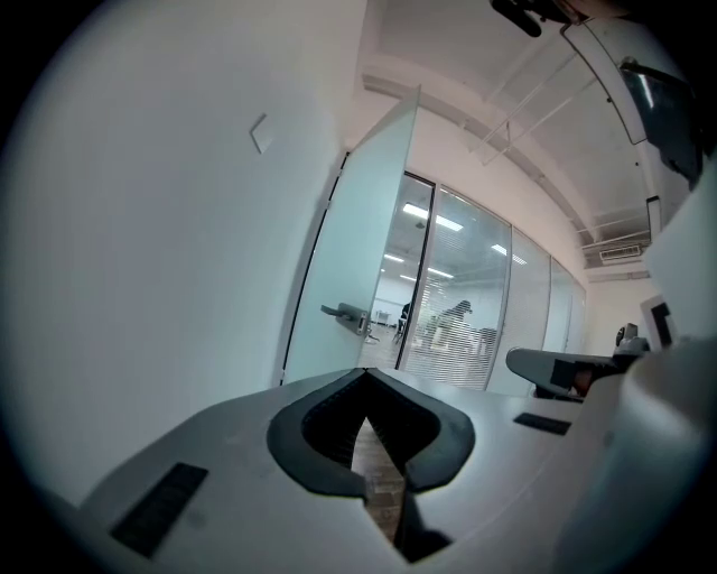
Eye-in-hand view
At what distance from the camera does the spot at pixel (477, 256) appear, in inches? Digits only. 57.6
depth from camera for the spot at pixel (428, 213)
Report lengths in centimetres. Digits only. 139.7
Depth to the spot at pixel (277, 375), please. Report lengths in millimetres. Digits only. 1160
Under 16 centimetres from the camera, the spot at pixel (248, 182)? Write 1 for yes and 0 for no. 0
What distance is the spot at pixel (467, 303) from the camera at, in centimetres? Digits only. 142.5
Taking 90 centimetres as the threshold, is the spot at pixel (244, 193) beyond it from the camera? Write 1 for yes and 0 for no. 0
